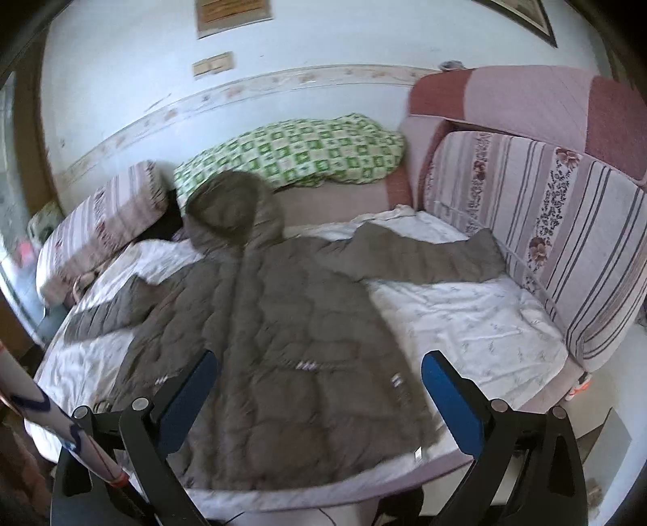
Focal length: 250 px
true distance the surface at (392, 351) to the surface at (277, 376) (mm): 176
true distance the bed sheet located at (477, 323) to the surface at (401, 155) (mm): 658
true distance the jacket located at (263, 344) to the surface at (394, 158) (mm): 714
